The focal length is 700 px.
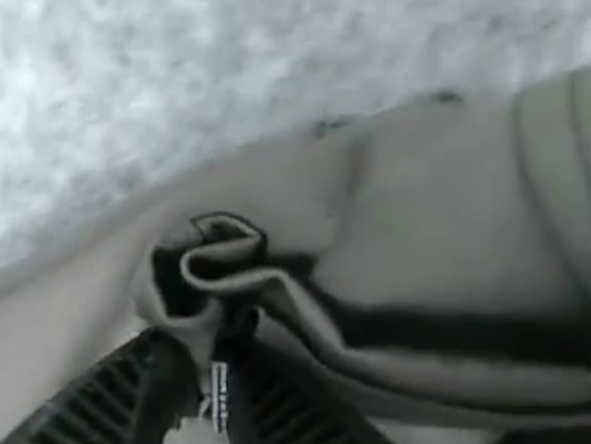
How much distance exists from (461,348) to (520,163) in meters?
0.034

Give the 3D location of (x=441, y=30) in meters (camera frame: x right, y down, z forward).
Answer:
(0.023, -0.031, 0.116)

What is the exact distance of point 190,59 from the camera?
4.67 inches

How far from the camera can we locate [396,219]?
12.2 centimetres

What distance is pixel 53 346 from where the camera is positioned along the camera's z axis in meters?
0.130

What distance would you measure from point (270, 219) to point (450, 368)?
0.139 ft

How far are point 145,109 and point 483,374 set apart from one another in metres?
0.076

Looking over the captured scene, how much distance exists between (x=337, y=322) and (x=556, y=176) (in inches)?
1.73

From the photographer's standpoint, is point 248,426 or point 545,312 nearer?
point 248,426

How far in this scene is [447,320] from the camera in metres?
0.127

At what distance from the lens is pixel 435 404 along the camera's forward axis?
5.09 inches

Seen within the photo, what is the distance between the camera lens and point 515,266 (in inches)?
4.88

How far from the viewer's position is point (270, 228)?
0.122 metres

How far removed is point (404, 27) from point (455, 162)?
0.077 ft

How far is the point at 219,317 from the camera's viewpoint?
125 mm

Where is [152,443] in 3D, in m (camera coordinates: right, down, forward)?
(-0.022, 0.034, 0.106)

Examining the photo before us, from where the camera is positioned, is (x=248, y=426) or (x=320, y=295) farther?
(x=320, y=295)

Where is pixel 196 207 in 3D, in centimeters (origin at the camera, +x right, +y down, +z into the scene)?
(-1.7, -0.3, 12.2)

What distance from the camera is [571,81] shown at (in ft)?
0.382

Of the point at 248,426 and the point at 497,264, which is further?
the point at 497,264

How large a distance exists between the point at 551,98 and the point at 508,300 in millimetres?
35
